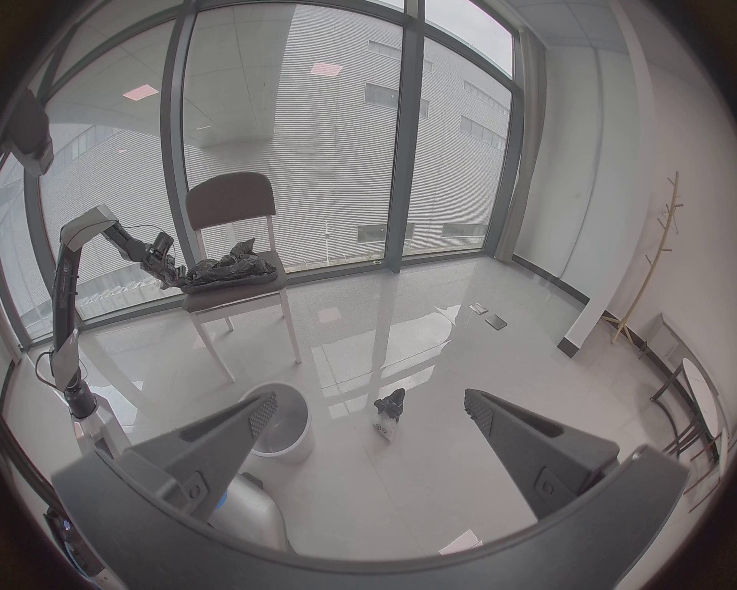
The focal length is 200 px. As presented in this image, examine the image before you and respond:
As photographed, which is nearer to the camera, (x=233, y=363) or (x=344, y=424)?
(x=344, y=424)

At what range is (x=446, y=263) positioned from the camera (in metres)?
1.984

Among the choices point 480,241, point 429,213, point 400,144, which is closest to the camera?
point 400,144

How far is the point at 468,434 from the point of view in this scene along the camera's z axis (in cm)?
63.8

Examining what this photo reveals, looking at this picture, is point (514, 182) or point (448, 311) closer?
point (448, 311)

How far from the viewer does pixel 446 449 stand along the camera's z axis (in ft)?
1.952

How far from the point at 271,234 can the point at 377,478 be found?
108.7 cm

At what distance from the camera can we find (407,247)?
1.798 m

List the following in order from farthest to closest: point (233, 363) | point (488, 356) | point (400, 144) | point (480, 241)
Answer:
point (480, 241) → point (400, 144) → point (488, 356) → point (233, 363)

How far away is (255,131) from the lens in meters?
0.873

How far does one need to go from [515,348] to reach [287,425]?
1.276m

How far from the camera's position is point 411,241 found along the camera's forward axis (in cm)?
178.8

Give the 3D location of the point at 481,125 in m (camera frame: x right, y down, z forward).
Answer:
(1.096, -1.641, 1.394)

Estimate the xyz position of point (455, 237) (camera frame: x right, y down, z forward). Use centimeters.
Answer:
(94.0, -61.9, 201.1)

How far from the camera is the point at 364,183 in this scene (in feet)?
4.436

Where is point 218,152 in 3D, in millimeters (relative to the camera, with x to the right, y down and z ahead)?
(-883, -842, 840)

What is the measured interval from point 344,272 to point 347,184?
26.45 inches

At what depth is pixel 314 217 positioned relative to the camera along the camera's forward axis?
132.9 cm

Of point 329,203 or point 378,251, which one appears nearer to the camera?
point 329,203

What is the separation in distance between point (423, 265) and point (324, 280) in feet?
3.170

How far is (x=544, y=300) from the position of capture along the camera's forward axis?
150.2 centimetres

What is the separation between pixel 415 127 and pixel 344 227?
90.1 cm

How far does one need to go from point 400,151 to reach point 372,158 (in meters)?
0.206
